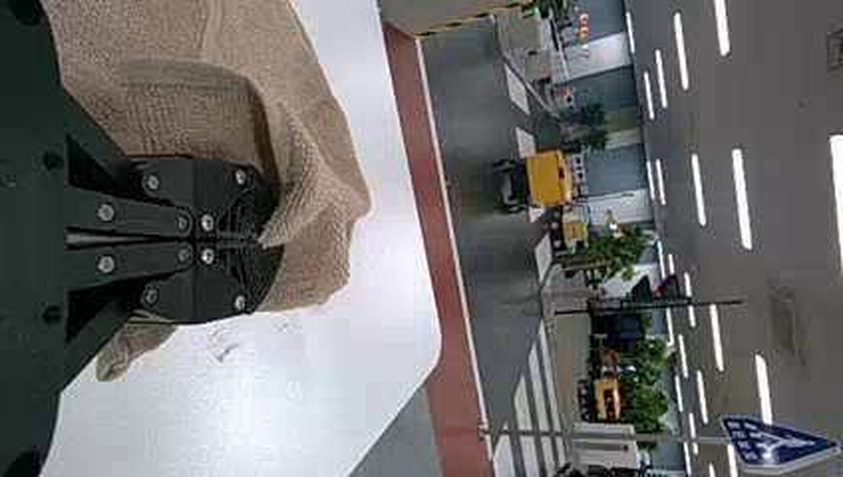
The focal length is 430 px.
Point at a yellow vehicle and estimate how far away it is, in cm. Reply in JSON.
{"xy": [537, 175], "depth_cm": 462.4}
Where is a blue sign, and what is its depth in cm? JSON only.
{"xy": [776, 450], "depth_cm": 234.9}
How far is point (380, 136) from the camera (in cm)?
47.7
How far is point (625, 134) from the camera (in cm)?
1297.0
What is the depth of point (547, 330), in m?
6.569
